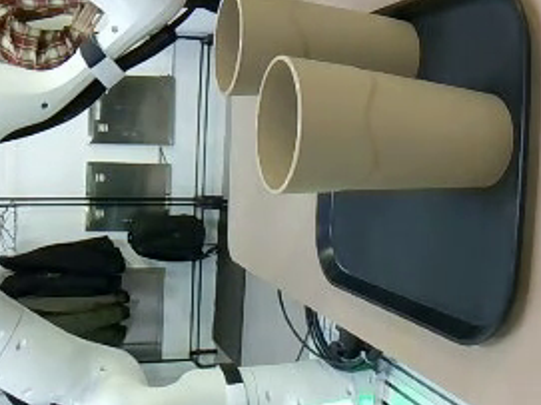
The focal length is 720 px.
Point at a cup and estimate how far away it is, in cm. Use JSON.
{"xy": [336, 128], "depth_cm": 40.7}
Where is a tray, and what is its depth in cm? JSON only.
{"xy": [430, 254], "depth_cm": 56.4}
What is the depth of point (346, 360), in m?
0.988
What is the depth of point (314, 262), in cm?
81.6
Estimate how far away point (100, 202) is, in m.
4.150
